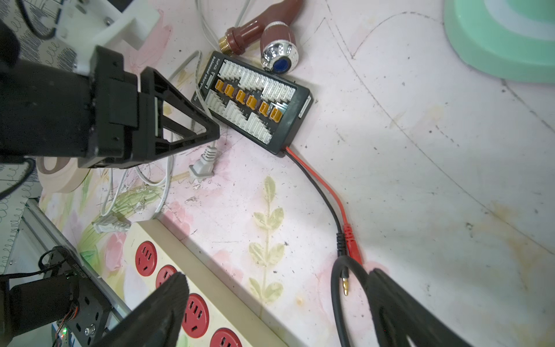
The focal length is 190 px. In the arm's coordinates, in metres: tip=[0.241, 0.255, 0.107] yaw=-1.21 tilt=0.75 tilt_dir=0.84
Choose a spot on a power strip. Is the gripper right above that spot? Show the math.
Power strip: pixel (220, 323)
Spot straight below the gripper: (316, 247)
Offset right in the picture ≈ -0.086 m
Offset up in the picture ≈ -0.067 m
Picture right, in the arm's axes = (cos(yaw), sin(yaw)) = (cos(-1.21), sin(-1.21)) = (0.353, -0.936)
Picture up, in the arm's axes = (-sin(yaw), cos(yaw)) = (0.936, 0.353)
Move = offset right × picture right + offset up × picture up = -0.086 × (0.353, -0.936) + (-0.067) × (0.936, 0.353) = (-0.093, 0.057) m
Target = tip + move = (0.241, 0.255) + (-0.093, 0.057) = (0.148, 0.312) m
Distance to move = √((-0.093)² + 0.057²) = 0.109 m
Lined up (within 0.02 m)? 0.109 ≥ 0.02, so no
